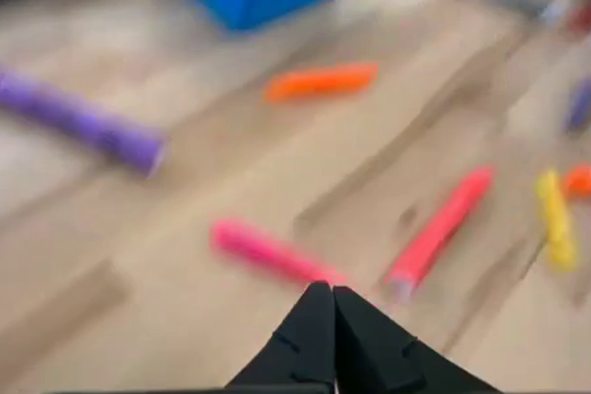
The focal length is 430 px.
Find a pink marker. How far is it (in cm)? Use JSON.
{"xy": [266, 251], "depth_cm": 23.4}
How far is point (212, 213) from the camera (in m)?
0.242
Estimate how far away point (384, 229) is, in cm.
27.0
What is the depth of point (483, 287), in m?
0.271
